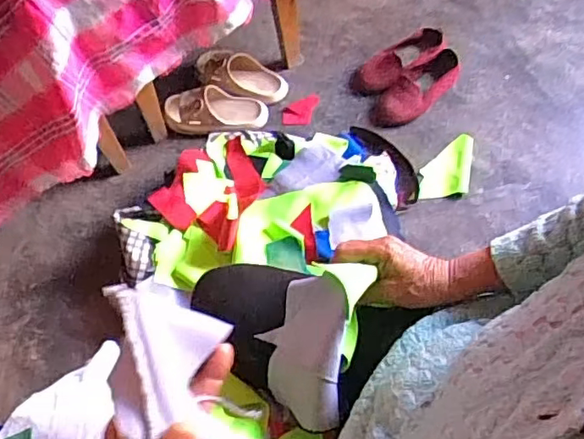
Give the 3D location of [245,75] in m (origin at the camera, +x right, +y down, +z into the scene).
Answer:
(-0.101, -0.314, 1.289)

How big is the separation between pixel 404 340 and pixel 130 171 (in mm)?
834

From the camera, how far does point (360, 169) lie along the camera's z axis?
3.455ft

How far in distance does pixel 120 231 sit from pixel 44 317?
0.710 ft

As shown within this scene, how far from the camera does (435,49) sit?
4.210 feet

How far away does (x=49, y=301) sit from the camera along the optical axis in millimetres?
1072

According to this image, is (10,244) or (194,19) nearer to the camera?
(194,19)

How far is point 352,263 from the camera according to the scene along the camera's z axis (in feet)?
1.837

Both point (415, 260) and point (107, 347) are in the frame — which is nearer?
point (415, 260)

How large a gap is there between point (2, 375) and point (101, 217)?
13.66 inches

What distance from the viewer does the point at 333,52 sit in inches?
53.49

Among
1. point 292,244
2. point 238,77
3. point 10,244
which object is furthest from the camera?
point 238,77

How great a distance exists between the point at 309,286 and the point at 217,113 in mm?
775

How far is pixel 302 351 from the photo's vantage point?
1.857 ft

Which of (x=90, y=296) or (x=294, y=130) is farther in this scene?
(x=294, y=130)

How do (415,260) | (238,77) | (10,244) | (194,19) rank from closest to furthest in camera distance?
(415,260) → (194,19) → (10,244) → (238,77)

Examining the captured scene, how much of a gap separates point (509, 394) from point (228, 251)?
74.2 cm

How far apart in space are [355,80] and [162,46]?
50.3 centimetres

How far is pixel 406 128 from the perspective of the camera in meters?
1.230

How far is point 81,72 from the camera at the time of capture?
900 mm

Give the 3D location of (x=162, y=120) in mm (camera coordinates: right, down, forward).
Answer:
(-261, -200, 1194)

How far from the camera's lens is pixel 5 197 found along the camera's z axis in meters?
1.047

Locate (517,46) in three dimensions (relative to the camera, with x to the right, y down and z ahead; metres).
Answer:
(0.506, -0.388, 1.321)
